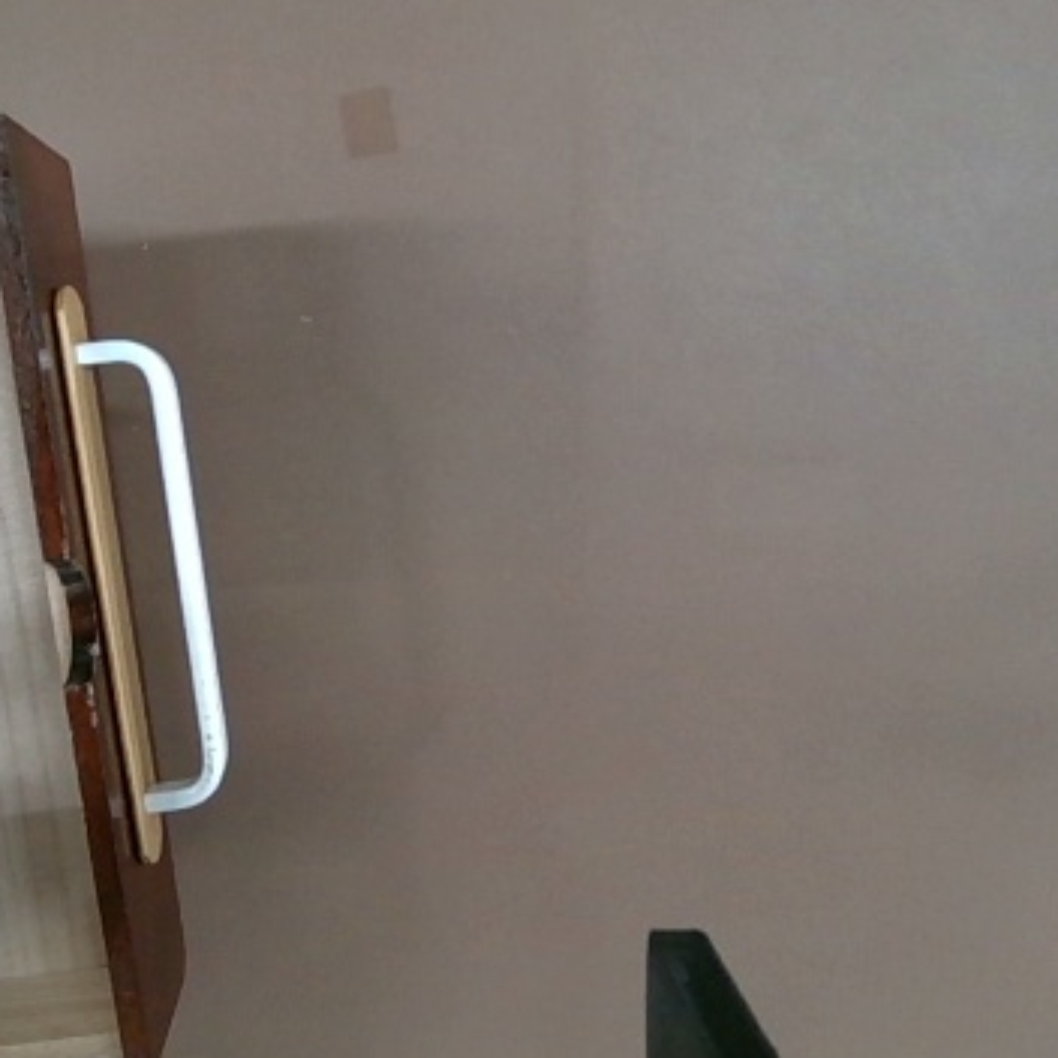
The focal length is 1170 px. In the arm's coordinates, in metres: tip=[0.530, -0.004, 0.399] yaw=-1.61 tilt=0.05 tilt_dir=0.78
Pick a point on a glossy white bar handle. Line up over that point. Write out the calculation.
Glossy white bar handle: at (169, 795)
Spot straight below the gripper: (381, 523)
Error right in the image ≈ -0.072 m
Error up in the image ≈ -0.077 m
Image right, in the arm's axes = (cos(yaw), sin(yaw)) = (cos(-1.61), sin(-1.61)) = (-0.039, -0.999)
Image up, in the arm's axes = (-sin(yaw), cos(yaw)) = (0.999, -0.039)
Move = error right × image right + error up × image up = -0.072 × (-0.039, -0.999) + (-0.077) × (0.999, -0.039) = (-0.074, 0.075) m
New position = tip + move = (0.530, -0.004) + (-0.074, 0.075) = (0.456, 0.071) m
Distance to move = √((-0.074)² + 0.075²) = 0.105 m
Lined up before the move (within 0.02 m)? 0.105 ≥ 0.02, so no
